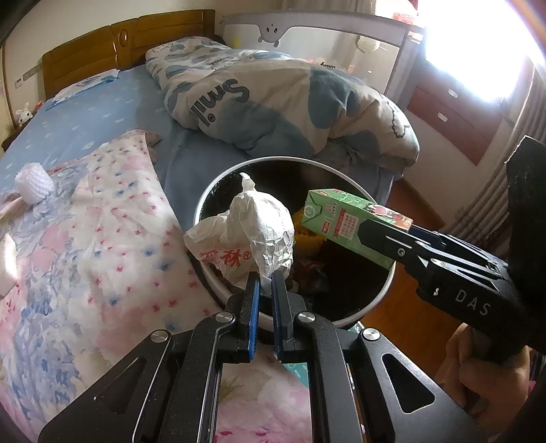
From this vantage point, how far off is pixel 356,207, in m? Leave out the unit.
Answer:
0.137
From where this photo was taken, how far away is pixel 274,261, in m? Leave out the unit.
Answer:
0.116
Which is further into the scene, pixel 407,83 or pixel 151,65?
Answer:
pixel 151,65
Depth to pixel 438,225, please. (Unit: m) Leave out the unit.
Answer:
1.124
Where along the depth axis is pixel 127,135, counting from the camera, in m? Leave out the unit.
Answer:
0.356
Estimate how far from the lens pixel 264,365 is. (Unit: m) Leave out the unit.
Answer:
0.128
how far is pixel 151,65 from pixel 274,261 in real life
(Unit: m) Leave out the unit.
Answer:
1.571
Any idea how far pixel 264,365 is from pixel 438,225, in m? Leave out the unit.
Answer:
1.606
